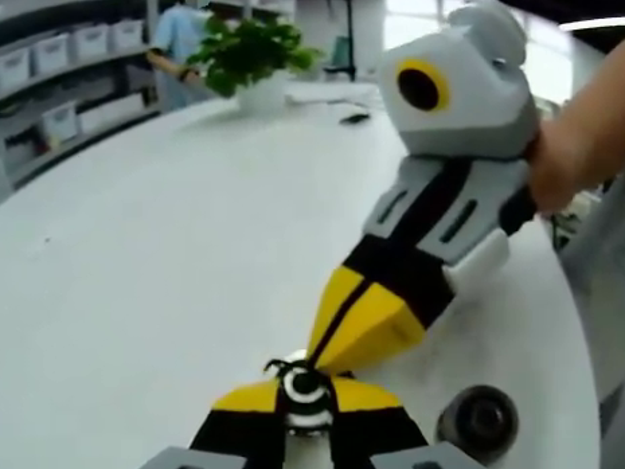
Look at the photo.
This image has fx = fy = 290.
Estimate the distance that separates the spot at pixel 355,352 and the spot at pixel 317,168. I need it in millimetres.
around 304 mm
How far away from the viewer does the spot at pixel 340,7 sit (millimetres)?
around 3403 mm
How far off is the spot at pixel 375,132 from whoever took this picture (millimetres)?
around 539 mm
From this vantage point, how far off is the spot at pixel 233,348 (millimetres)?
around 154 mm
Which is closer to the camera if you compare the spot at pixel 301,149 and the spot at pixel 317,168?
the spot at pixel 317,168
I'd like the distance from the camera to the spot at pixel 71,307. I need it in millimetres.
around 173 mm
